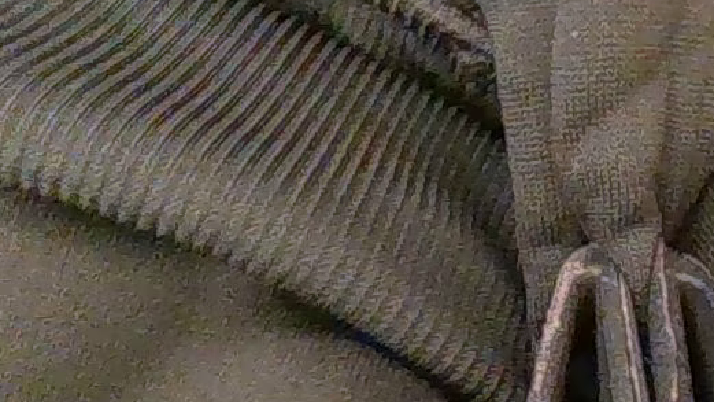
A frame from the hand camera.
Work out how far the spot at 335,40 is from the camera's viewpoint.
0.13 meters

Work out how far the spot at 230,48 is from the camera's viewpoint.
0.13 meters

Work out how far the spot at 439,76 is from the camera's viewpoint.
0.13 meters

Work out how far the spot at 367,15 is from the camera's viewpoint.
0.13 meters

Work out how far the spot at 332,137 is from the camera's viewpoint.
0.13 meters

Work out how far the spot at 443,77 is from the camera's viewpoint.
0.13 meters

